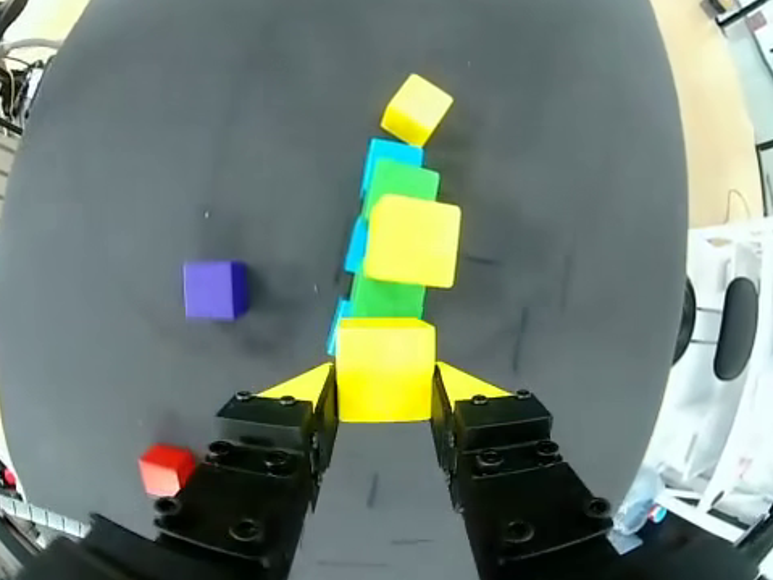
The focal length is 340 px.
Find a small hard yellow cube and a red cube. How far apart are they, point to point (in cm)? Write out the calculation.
Small hard yellow cube: pixel (383, 353), depth ≈ 10.1 cm
Red cube: pixel (165, 466), depth ≈ 14.4 cm
Gap across the image ≈ 17.8 cm
Depth gap = 14.4 − 10.1 = 4.3 cm
Distance = √(gap across the image² + depth gap²) = √(17.8² + 4.3²) = 18.3 cm
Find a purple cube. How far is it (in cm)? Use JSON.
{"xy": [215, 283], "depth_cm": 16.0}
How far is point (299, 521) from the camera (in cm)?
4.8
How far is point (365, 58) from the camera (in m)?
0.216
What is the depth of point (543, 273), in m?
0.227
